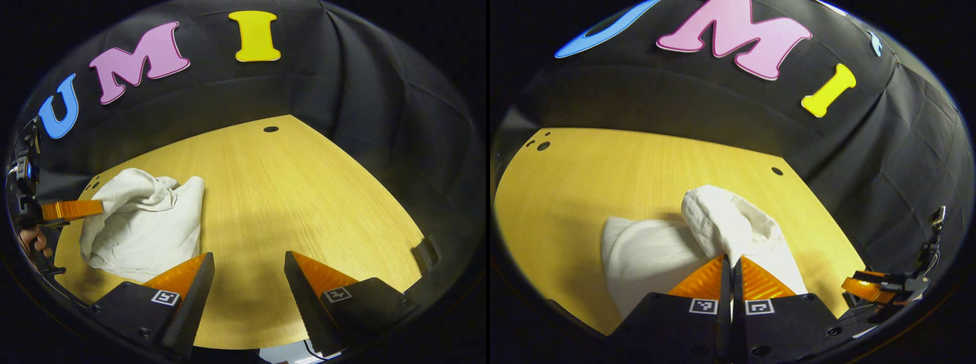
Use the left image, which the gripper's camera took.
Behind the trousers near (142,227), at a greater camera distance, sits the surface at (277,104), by 334 millimeters.
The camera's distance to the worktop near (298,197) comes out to 291 millimeters.
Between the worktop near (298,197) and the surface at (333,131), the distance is 537 millimeters.
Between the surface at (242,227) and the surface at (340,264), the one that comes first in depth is the surface at (340,264).
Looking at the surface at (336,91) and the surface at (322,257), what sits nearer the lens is the surface at (322,257).
